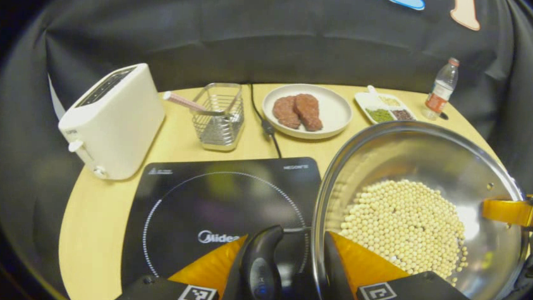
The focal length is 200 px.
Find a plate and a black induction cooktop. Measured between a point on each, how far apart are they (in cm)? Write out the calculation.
Plate: at (333, 106), depth: about 49.5 cm
Black induction cooktop: at (204, 202), depth: about 24.2 cm
Offset across the image: about 30.7 cm
Depth offset = 49.5 - 24.2 = 25.3 cm
Distance = sqrt(offset across the image^2 + depth offset^2) = sqrt(30.7^2 + 25.3^2) = 39.8 cm
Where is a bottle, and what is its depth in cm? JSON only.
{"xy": [437, 99], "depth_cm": 43.9}
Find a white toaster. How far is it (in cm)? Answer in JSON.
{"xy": [111, 126], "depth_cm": 23.4}
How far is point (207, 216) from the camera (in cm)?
22.7
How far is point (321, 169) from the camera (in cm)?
35.5
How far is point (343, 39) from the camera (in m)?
0.478
